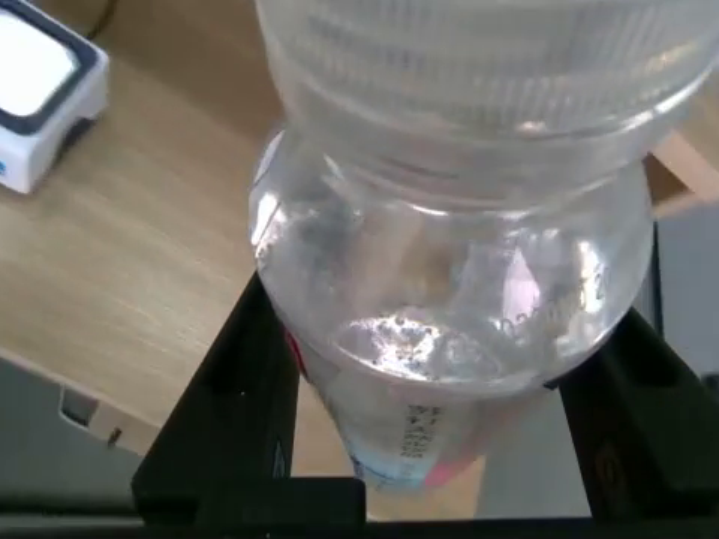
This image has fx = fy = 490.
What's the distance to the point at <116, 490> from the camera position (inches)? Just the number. 36.7
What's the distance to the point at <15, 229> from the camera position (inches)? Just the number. 14.5
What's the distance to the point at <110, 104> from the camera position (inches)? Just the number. 17.0
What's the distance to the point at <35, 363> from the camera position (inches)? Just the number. 13.7
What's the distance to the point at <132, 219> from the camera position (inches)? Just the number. 16.2
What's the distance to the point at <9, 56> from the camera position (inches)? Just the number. 13.5
